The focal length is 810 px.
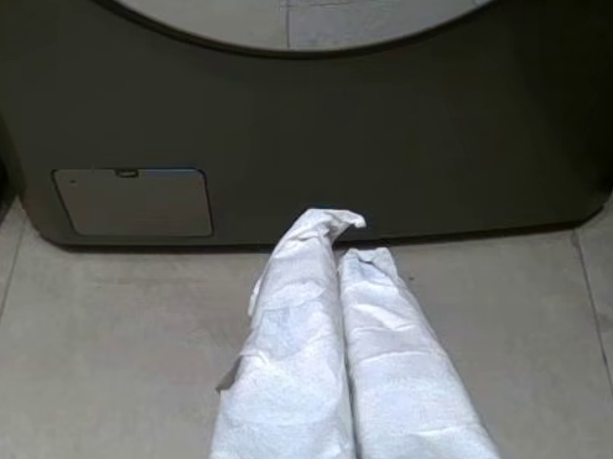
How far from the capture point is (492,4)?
0.713 metres

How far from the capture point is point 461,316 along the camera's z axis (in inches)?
35.82

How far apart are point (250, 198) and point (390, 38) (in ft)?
0.838

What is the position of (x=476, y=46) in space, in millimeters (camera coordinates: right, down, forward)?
(149, -162, 752)

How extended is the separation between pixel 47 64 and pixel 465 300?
1.667 ft

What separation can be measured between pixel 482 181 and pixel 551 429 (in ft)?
0.892

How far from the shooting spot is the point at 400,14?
27.39 inches

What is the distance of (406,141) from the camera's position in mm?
837

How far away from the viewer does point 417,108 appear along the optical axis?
802 mm

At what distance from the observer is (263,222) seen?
0.925m

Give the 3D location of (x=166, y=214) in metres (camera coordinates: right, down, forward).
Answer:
(-0.159, -0.016, 0.907)

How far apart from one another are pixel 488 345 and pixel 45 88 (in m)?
0.527

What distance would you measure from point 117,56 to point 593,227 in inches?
23.26

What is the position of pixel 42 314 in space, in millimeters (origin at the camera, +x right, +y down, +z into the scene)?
(-308, 99, 921)

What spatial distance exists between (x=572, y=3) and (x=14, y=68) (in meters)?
0.497

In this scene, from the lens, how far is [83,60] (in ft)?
2.425

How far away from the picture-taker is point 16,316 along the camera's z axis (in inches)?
36.19

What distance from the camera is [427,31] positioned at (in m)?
0.716
